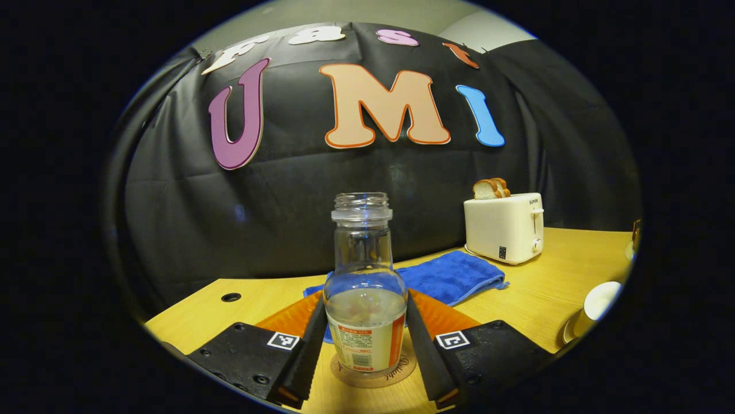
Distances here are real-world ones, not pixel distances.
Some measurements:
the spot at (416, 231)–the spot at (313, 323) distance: 396 millimeters
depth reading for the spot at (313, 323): 86 millimeters
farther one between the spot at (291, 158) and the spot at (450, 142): the spot at (450, 142)
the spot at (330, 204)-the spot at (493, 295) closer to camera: the spot at (493, 295)
